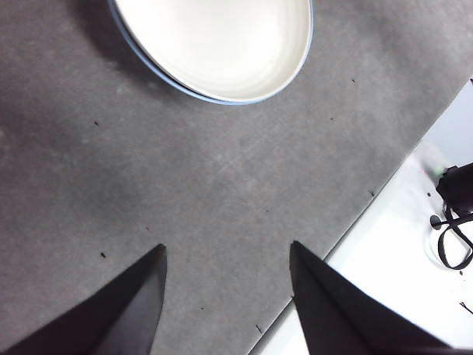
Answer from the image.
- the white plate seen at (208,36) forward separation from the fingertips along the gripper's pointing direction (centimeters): 29.1
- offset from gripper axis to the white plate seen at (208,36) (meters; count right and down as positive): -0.023, -0.070
